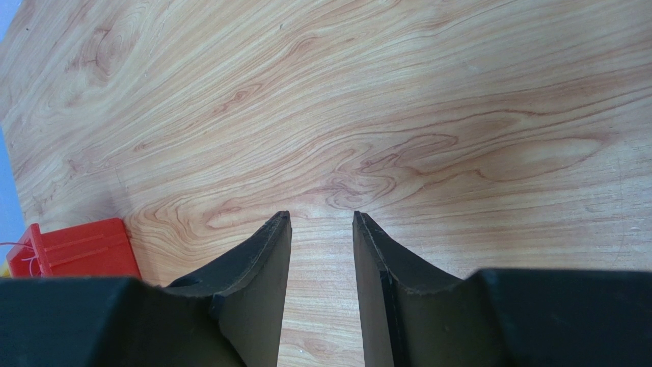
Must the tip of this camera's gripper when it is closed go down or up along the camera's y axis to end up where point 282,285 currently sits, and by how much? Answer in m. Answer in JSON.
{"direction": "down", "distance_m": 0.021}

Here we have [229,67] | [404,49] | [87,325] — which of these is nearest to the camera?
[87,325]

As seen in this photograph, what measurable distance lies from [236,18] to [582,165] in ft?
0.704

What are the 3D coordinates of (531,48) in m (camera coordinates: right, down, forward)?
(0.085, -0.054, 0.131)

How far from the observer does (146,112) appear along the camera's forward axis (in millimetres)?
305

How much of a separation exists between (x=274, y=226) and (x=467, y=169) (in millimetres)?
93

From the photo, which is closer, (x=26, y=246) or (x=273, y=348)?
(x=273, y=348)

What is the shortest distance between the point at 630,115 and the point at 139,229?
1.269 ft

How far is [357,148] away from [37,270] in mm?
401

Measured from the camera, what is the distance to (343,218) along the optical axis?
19.5 centimetres

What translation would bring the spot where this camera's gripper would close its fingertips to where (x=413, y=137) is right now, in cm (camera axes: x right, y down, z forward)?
(4.6, -3.9, 1.5)

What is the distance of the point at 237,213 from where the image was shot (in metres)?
0.250

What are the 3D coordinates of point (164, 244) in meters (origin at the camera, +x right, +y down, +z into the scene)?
(-0.153, 0.061, 0.318)

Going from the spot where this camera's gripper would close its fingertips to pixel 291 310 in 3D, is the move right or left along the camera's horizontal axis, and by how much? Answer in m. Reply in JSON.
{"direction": "left", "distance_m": 0.021}

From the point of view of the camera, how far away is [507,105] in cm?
13.9

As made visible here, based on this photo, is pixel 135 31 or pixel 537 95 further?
pixel 135 31

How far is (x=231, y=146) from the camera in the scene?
0.796 ft

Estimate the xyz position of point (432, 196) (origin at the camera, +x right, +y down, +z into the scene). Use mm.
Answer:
(55, 7, 163)

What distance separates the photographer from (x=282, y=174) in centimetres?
21.7

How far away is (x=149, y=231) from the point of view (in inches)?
13.08

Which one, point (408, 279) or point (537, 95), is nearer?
point (408, 279)

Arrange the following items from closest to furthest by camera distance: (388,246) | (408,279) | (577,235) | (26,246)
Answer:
(408,279), (388,246), (577,235), (26,246)

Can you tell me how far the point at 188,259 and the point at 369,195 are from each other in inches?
7.79

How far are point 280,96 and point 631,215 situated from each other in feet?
0.592

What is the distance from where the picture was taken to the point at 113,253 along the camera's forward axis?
13.52 inches

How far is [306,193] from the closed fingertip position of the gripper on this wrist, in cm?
6.0

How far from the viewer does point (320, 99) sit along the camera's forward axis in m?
0.193
